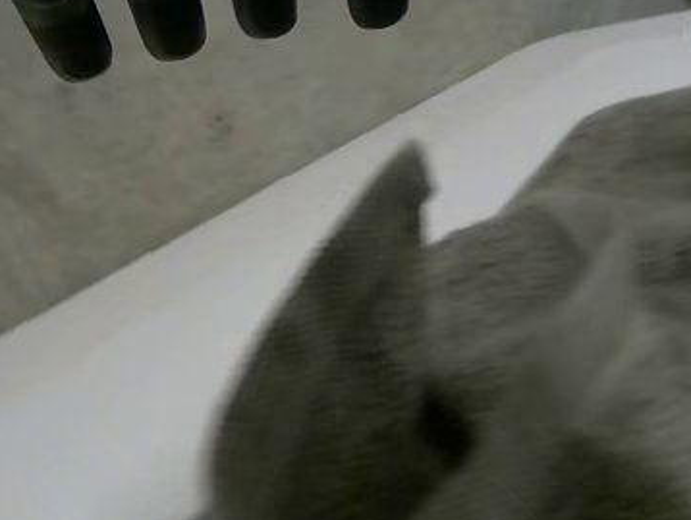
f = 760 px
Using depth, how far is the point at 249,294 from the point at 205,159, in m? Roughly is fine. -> Estimated: 0.25 m.
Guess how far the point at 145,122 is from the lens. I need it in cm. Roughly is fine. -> 67 cm from the camera.
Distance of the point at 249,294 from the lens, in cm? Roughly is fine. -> 49 cm from the camera.
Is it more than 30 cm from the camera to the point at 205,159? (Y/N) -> Y
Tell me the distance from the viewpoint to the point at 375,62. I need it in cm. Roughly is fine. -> 80 cm or so.
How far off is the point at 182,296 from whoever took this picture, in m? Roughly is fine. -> It's about 0.54 m away.
